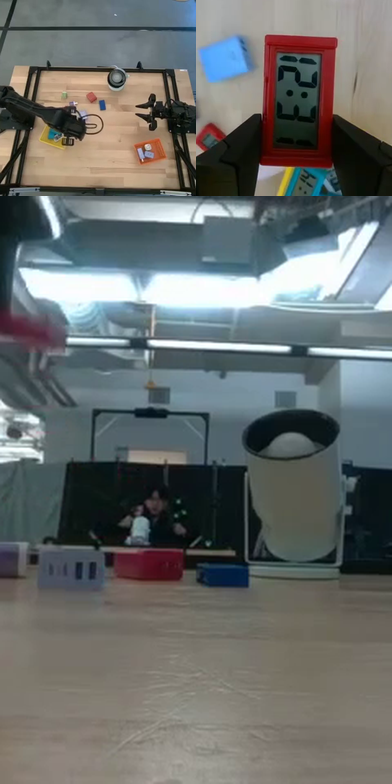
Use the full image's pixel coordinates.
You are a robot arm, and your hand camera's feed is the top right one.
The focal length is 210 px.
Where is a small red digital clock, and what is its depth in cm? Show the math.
Pixel: (300, 98)
Opposite edges: (296, 166), (301, 36)
Apparent size = √((301 − 296)² + (166 − 36)²) = 130 px
True size ≈ 6.1 cm
Depth = focal length × true size ÷ apparent size = 210 × 6.1 ÷ 130 = 9.9 cm
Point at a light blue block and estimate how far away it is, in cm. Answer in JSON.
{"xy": [224, 59], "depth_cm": 25.2}
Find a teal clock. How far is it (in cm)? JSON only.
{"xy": [304, 185], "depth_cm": 23.8}
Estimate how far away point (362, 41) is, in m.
0.239
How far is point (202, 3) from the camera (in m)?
0.278
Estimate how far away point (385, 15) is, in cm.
23.0
